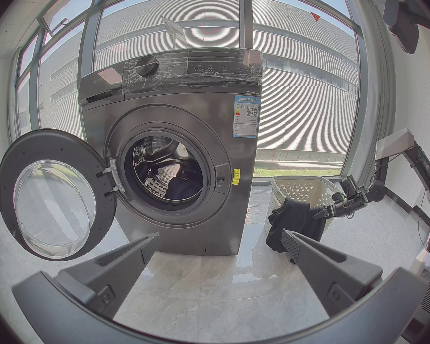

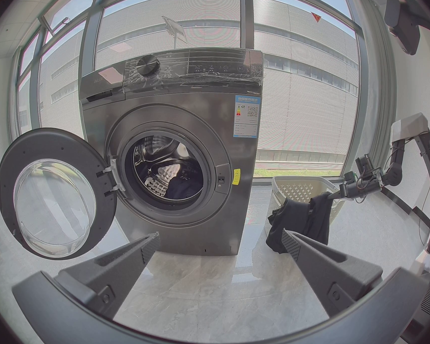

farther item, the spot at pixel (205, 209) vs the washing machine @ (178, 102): The spot at pixel (205, 209).
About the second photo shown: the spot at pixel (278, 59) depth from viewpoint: 0.817 metres.
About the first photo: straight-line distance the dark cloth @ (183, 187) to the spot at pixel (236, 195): 0.258 metres.
